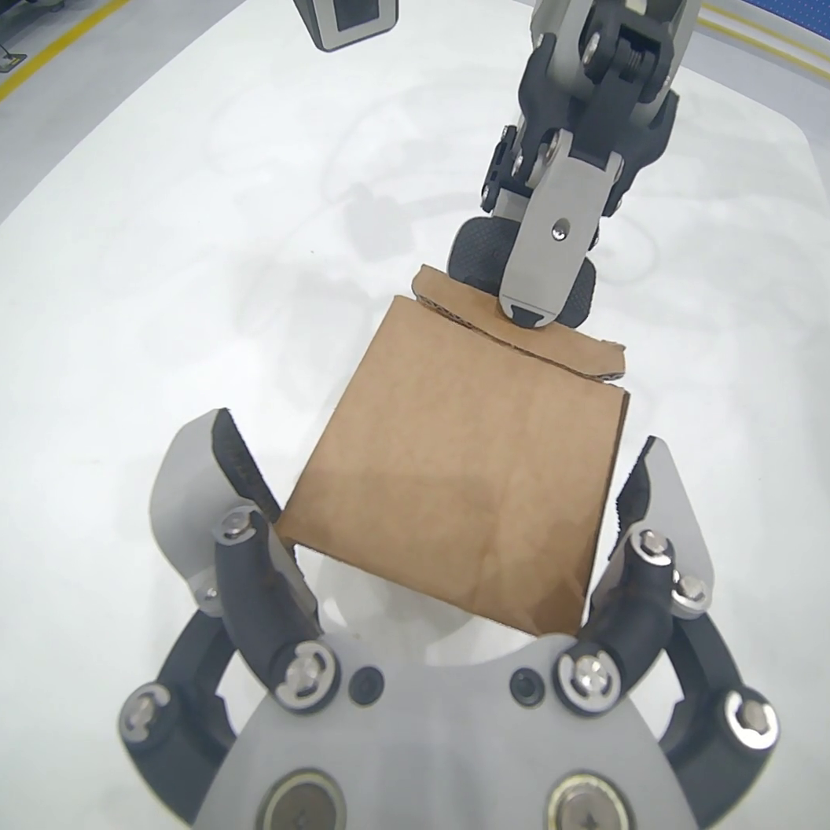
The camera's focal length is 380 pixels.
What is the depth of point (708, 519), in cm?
19.7
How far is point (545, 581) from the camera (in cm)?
10.0
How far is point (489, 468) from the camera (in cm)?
10.8
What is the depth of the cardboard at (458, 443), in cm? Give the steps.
Real size ~ 8.2 cm
Opposite edges: (342, 396), (604, 503)
Size in pixels = sqrt((604 - 342)**2 + (503 - 396)**2) = 283 px
Distance = focal length * real size / size in pixels = 380 * 8.2 / 283 = 11.0 cm
